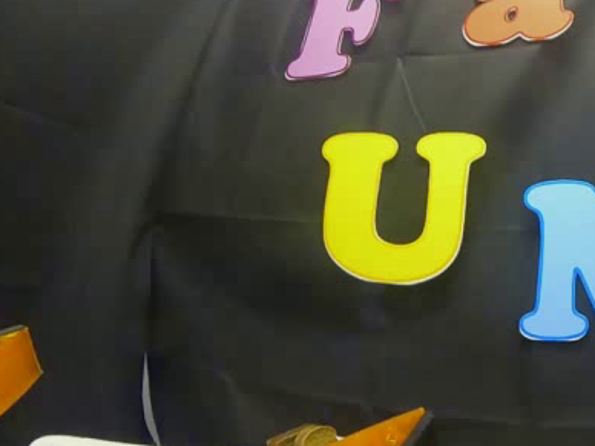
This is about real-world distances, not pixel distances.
The distance from point x=235, y=432 to point x=575, y=34 is 112.9 centimeters.
Depth-wise, of point x=471, y=357 and point x=172, y=232, the nearer is point x=471, y=357.
The camera sees point x=540, y=437 at a depth of 65.5 centimeters.
Point x=575, y=34 has a depth from the camera of 73.4 centimeters.
The segment joining point x=540, y=437 and point x=471, y=357 has a length of 19.0 centimeters.
Of the pair point x=295, y=166 and point x=226, y=65, the one farther out is point x=226, y=65.
Going straight from point x=295, y=166 to point x=226, y=65 covers 41.6 centimeters.
The depth of point x=235, y=432 is 97.0 centimeters.
